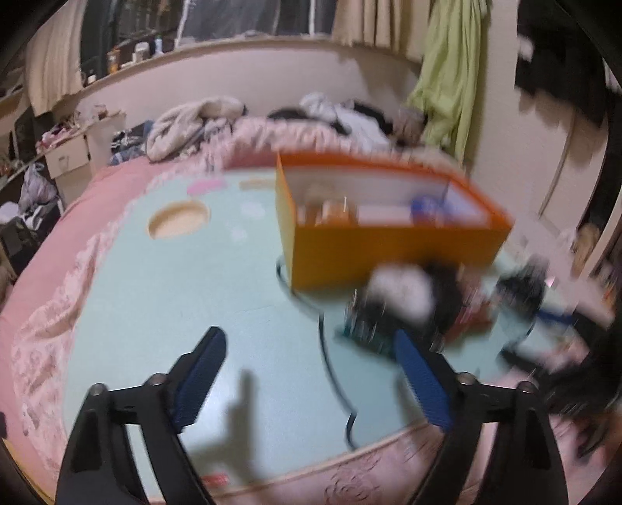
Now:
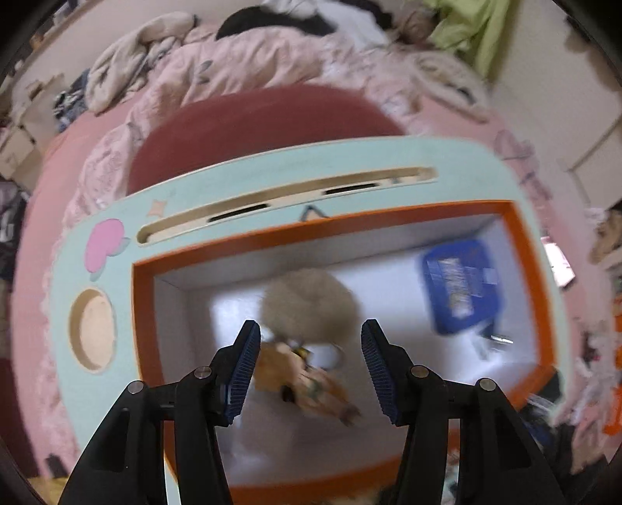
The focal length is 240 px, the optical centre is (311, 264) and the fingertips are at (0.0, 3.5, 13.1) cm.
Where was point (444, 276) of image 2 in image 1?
[423, 210]
